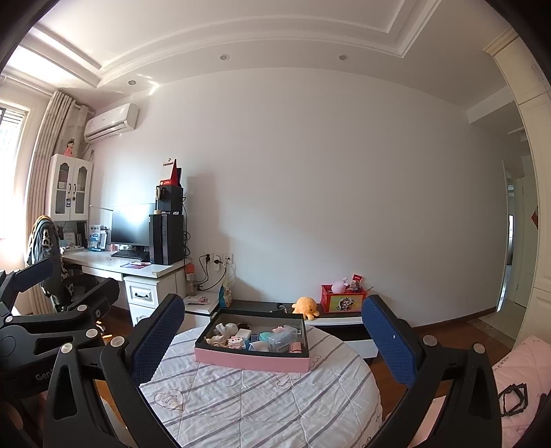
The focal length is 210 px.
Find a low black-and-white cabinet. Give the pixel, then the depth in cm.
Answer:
(338, 318), 135.7 cm

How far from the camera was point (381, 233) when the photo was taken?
5.335 ft

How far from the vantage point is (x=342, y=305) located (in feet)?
4.750

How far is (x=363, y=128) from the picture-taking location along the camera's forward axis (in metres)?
1.597

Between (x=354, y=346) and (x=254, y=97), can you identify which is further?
(x=254, y=97)

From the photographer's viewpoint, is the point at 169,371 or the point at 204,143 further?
the point at 204,143

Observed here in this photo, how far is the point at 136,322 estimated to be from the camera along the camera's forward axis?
3.968ft

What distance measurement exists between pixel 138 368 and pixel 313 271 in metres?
1.663

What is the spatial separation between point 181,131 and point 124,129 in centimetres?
75.3

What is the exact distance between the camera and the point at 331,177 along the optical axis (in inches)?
64.35

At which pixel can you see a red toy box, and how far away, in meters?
[340,298], 1.448 meters

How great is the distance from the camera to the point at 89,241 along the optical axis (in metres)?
1.720

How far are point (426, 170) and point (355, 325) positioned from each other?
1574 mm

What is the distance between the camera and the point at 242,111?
164.8 centimetres

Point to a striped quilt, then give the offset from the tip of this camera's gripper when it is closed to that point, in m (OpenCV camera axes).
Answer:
[261, 403], offset (-0.021, 0.292, 0.193)

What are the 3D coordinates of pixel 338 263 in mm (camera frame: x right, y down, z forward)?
(536, 223, 1652)

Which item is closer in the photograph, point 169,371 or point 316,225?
point 169,371

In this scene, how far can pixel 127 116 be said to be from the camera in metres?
1.542

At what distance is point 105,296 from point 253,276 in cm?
160.6

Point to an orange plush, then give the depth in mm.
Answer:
(308, 306), 1381 mm

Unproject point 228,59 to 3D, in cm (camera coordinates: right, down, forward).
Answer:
(-39.9, -163.3, 143.5)
